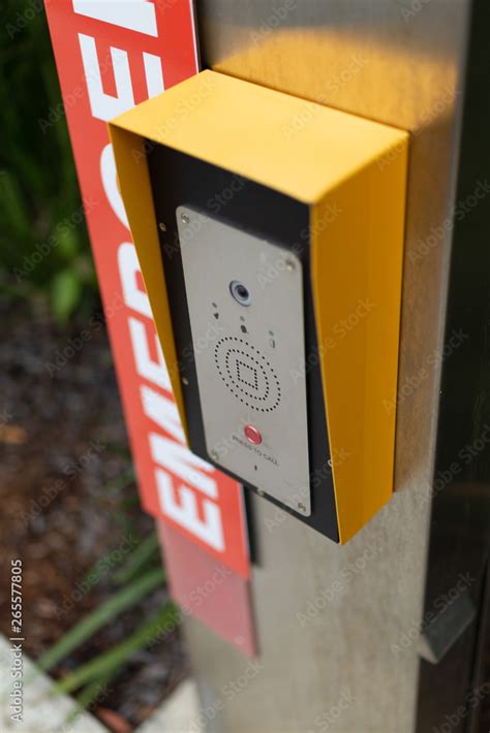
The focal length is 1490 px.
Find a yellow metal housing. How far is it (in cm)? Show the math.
Location: (337, 236)
Edges: (213, 71), (391, 492)
Span in the image = √((391 − 213)² + (492 − 71)²) = 457 px
Real span ≈ 33.1 cm
Distance = focal length × real span / span in the image = 1490 × 33.1 / 457 = 107.9 cm
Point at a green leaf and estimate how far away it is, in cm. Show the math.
Location: (100, 617)
Edges: (37, 667), (162, 570)
Span in the image = √((162 − 37)² + (667 − 570)²) = 158 px
Real span ≈ 21.0 cm
Distance = focal length × real span / span in the image = 1490 × 21.0 / 158 = 198.0 cm
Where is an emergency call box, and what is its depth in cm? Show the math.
Location: (275, 286)
Edges: (221, 75), (341, 542)
Span in the image = √((341 − 221)² + (542 − 75)²) = 482 px
Real span ≈ 35.9 cm
Distance = focal length × real span / span in the image = 1490 × 35.9 / 482 = 111.0 cm
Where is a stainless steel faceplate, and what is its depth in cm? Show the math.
Location: (248, 355)
Edges: (220, 222), (279, 501)
Span in the image = √((279 − 220)² + (501 − 222)²) = 285 px
Real span ≈ 22.0 cm
Distance = focal length × real span / span in the image = 1490 × 22.0 / 285 = 115.0 cm
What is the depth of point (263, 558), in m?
1.442
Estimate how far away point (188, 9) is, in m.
1.130
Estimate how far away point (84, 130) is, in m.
1.294
